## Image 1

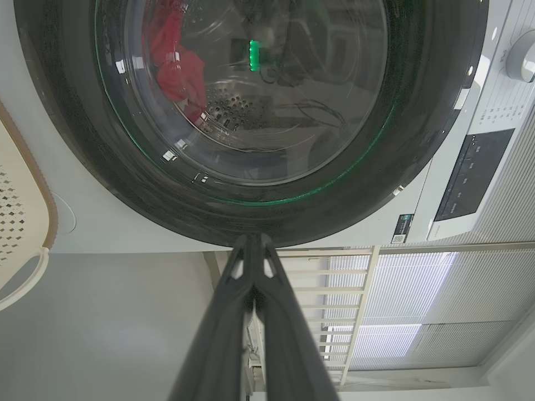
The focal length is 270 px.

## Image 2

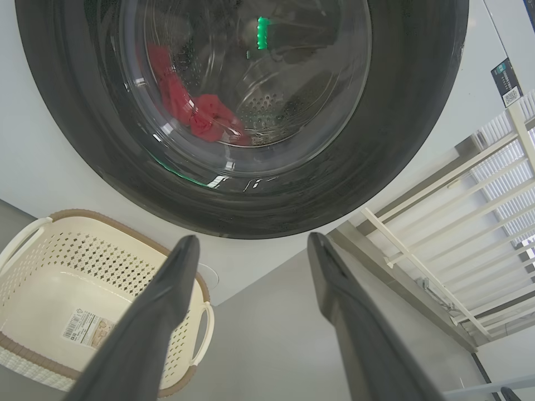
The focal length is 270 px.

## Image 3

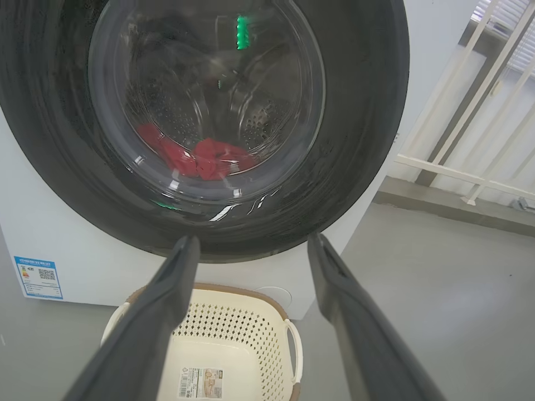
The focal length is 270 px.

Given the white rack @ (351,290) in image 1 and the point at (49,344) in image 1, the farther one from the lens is the white rack @ (351,290) in image 1.
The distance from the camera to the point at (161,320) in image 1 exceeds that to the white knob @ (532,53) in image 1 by 81 cm.
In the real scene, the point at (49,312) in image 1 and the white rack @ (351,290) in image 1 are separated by 160 cm, point to point.
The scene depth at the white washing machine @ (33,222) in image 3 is 40 cm.
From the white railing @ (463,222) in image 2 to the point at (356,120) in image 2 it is 156 cm.
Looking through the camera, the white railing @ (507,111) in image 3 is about 132 cm away.
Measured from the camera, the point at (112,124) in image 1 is 35 cm away.
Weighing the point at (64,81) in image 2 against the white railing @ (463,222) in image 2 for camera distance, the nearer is the point at (64,81) in image 2.
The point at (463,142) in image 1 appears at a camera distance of 36 cm.
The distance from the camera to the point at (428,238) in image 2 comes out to 165 cm.
